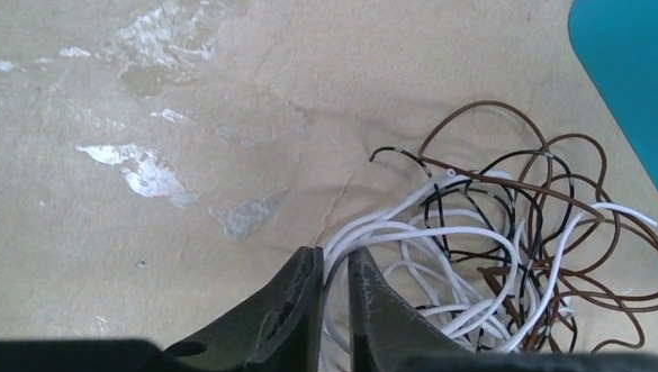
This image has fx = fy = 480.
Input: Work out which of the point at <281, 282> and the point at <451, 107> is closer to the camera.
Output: The point at <281, 282>.
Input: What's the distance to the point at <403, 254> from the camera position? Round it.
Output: 20 centimetres.
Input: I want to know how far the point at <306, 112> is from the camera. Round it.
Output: 19 centimetres.
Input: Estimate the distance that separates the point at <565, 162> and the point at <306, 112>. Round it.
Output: 12 centimetres.
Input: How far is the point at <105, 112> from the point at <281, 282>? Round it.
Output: 11 centimetres.
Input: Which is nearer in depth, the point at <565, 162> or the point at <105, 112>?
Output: The point at <105, 112>.
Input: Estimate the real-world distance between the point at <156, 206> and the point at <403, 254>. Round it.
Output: 10 centimetres.
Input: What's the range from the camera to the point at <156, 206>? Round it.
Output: 18 centimetres.
